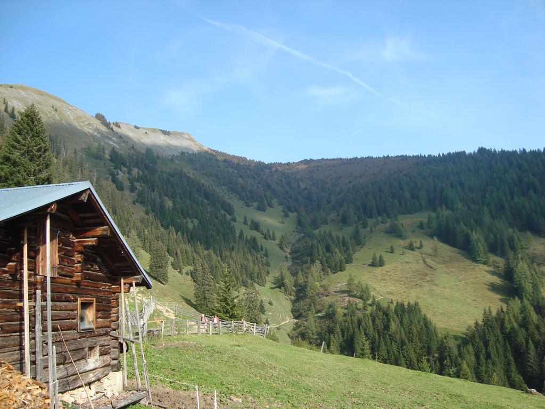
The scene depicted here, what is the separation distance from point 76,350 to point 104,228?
165 inches

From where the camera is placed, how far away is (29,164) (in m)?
40.2

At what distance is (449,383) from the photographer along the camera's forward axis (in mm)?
34500

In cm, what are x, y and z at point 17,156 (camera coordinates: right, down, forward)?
(-2620, -495, 4016)

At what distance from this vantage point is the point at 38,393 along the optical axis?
9.66 metres

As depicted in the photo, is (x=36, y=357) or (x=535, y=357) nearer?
(x=36, y=357)

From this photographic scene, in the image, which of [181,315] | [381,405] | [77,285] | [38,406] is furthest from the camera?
[181,315]

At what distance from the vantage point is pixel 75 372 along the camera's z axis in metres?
12.7

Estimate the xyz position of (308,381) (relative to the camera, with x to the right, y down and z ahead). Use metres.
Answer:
(2.37, 11.50, 25.38)

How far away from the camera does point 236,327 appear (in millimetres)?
46625

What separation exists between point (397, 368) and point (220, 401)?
1226 inches

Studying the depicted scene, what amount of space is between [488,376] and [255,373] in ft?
223

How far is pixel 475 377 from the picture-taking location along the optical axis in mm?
75812

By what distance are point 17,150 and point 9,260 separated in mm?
36760

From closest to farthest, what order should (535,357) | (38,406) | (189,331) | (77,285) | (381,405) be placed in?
(38,406), (77,285), (381,405), (189,331), (535,357)

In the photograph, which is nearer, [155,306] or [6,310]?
[6,310]

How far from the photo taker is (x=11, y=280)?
10.8 metres

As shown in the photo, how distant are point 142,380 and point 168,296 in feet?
185

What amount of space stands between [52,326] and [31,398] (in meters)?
2.95

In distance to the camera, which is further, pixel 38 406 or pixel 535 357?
pixel 535 357

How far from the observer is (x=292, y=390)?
72.4 ft

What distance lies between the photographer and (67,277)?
12828 mm

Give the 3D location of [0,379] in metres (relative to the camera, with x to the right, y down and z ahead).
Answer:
(-6.26, 4.04, 9.00)
